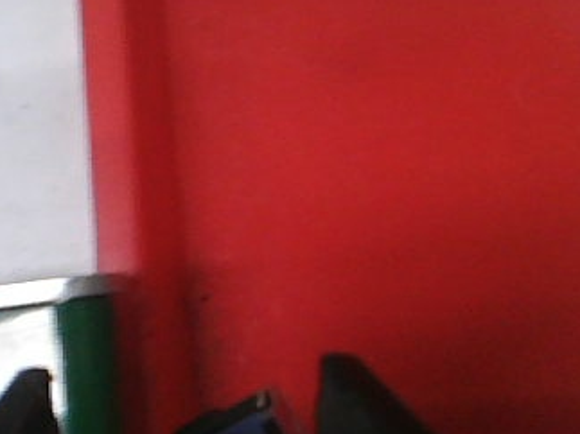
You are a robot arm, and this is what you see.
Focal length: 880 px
Checking: how far is the point at (264, 162) from my camera right now? Answer: 27.8 cm
Work out how far the point at (173, 372) is from the camera's viewpoint. Answer: 24.9 cm
How far back from the lens is the point at (264, 140)? Answer: 27.9 cm
